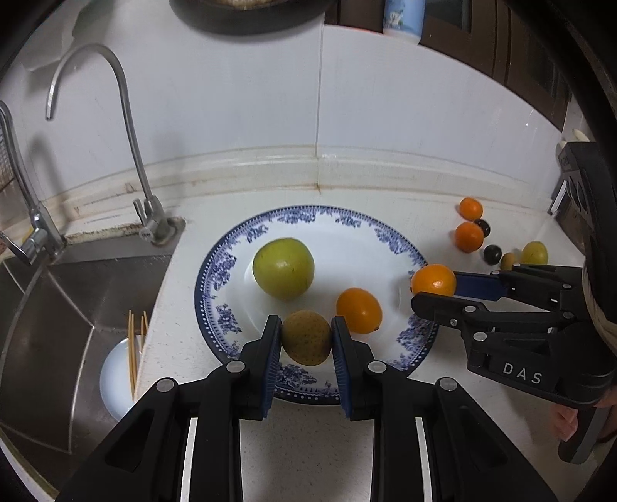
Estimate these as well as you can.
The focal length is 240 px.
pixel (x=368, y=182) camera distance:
34.7 cm.
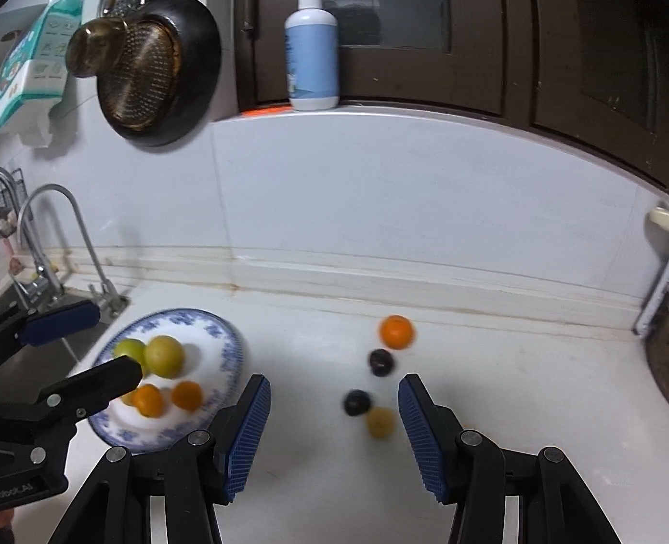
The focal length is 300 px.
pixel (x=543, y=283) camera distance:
35.2 cm.
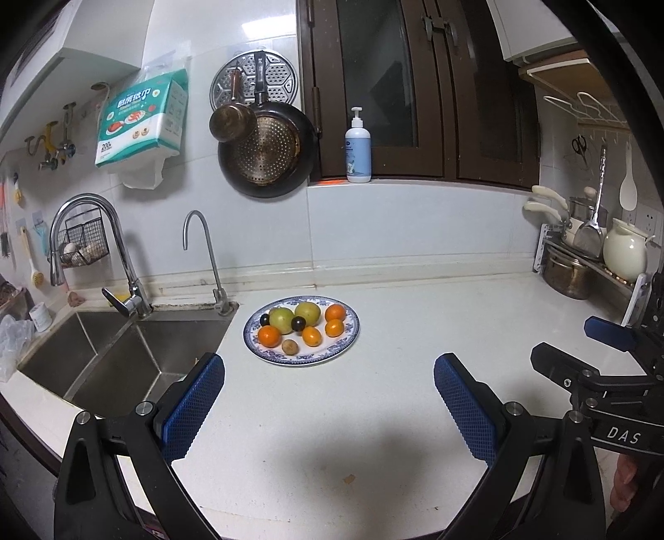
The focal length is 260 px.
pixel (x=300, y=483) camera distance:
21.6 cm.
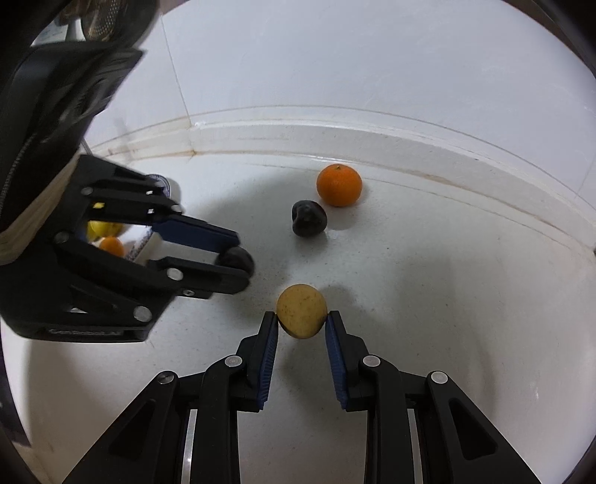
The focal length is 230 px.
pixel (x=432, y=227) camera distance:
18.4 cm.
